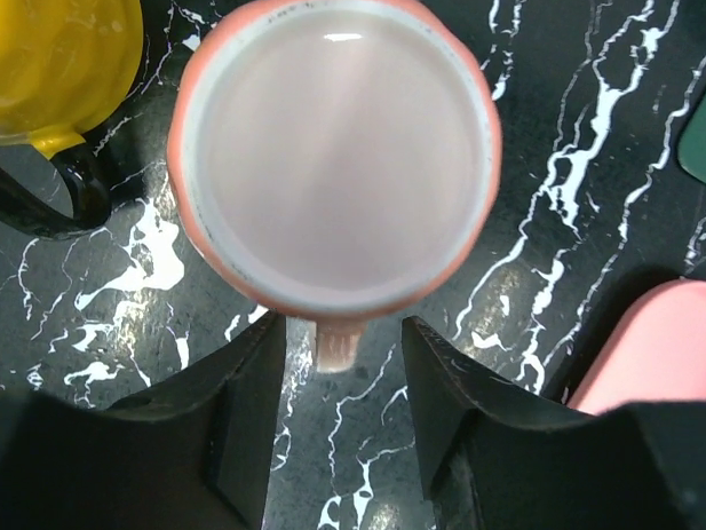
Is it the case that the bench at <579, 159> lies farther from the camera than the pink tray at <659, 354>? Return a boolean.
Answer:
false
